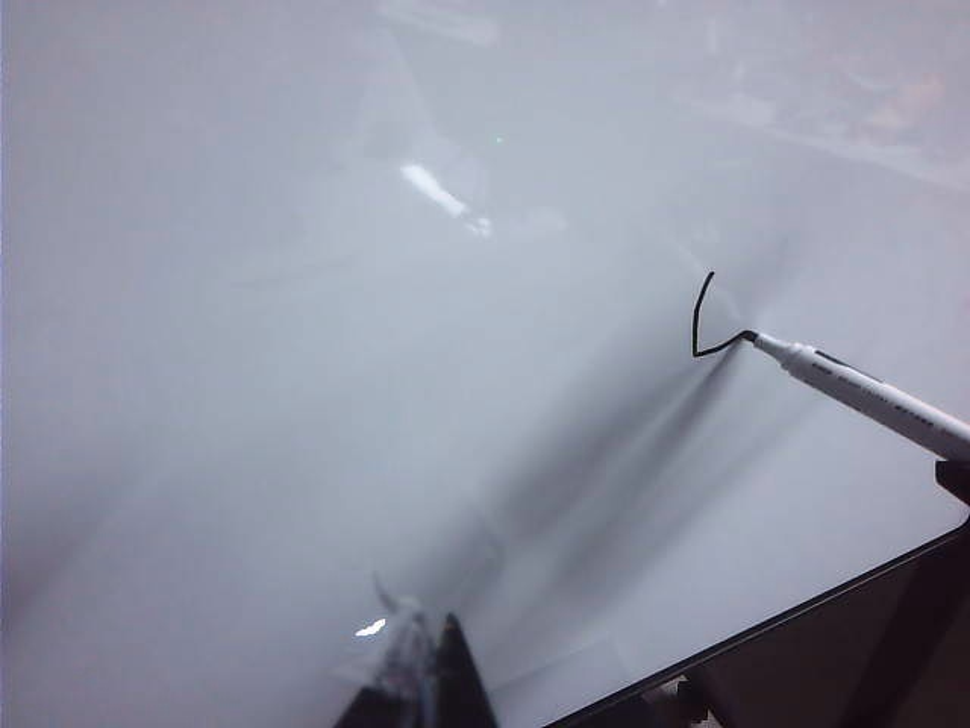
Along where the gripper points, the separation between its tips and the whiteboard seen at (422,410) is 6.1 inches.
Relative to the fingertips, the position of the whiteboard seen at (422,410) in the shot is higher.
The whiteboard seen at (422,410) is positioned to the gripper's left.
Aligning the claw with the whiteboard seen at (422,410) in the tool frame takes 0.8 inches left and 2.4 inches down.
